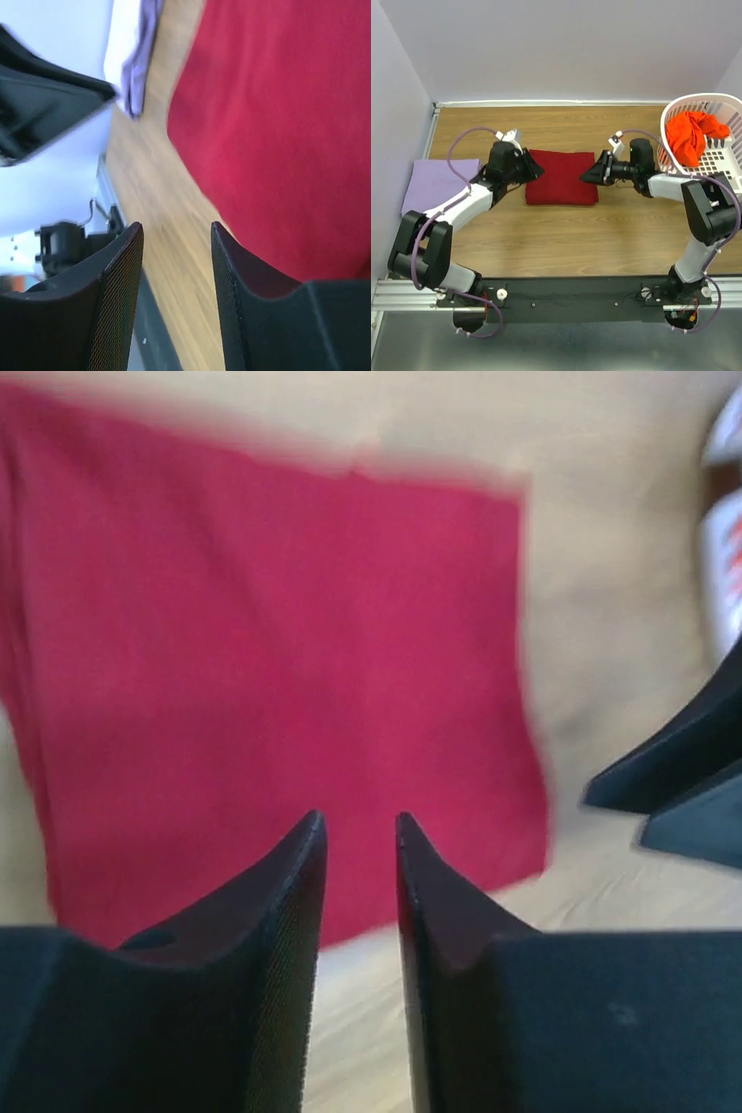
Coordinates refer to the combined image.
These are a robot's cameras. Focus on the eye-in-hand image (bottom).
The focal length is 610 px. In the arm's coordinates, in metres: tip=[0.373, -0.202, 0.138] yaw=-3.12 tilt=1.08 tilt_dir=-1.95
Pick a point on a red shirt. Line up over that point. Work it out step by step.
Red shirt: pixel (271, 665)
Spot straight below the gripper: (199, 814)
Error right in the image ~ 0.030 m
Error up in the image ~ 0.064 m
Image right, in the arm's axes = (cos(yaw), sin(yaw)) = (cos(-3.12), sin(-3.12)) = (-1.000, -0.022)
Image up, in the arm's axes = (-sin(yaw), cos(yaw)) = (0.022, -1.000)
Move = error right * image right + error up * image up = 0.030 * (-1.000, -0.022) + 0.064 * (0.022, -1.000) = (-0.029, -0.065) m
Target = tip + move = (0.373, -0.202) + (-0.029, -0.065) = (0.344, -0.267) m
Distance to move = sqrt((-0.029)**2 + (-0.065)**2) = 0.071 m
Lined up before moving (within 0.02 m)? 0.071 >= 0.02, so no
